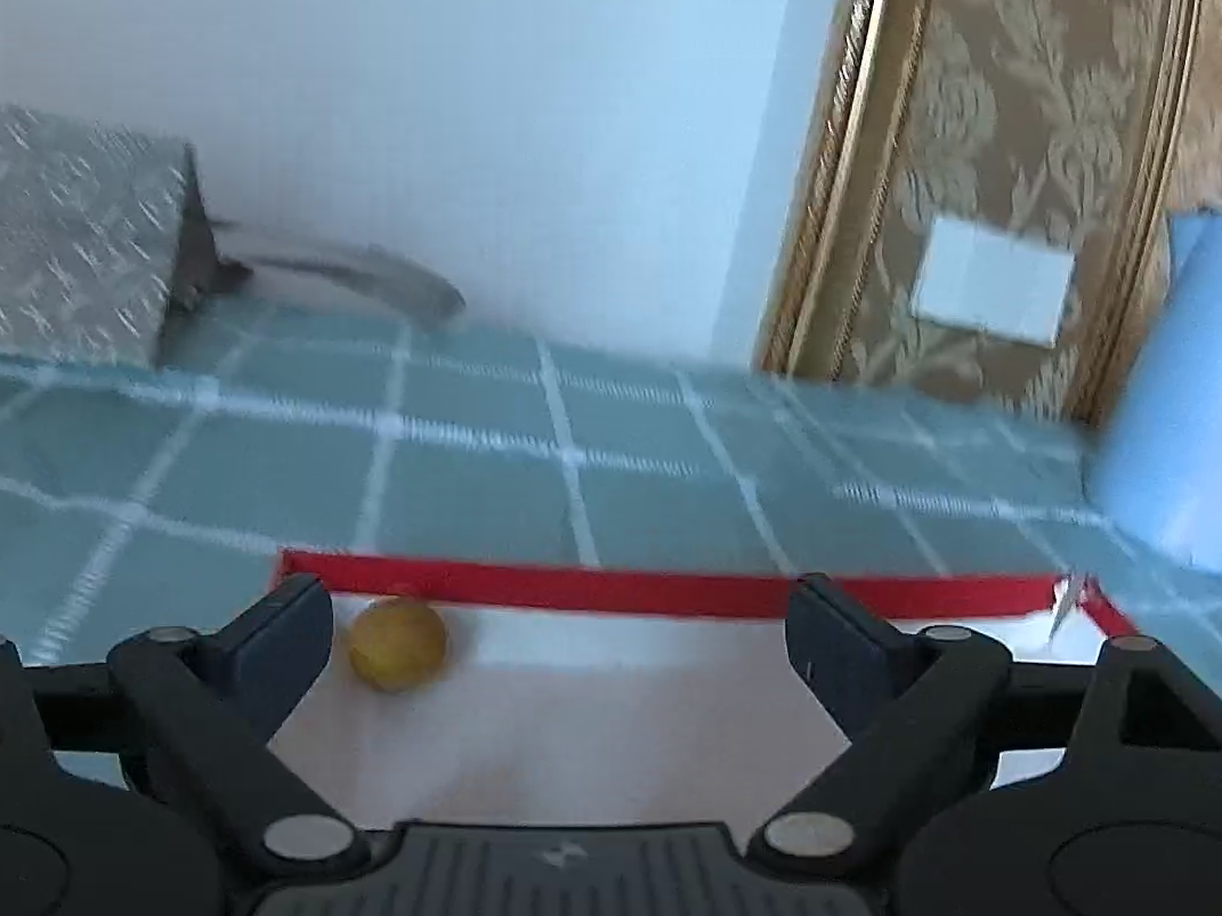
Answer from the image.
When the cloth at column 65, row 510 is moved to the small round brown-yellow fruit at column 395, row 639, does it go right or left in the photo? Right.
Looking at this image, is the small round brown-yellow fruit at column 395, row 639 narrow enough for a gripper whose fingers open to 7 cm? Yes.
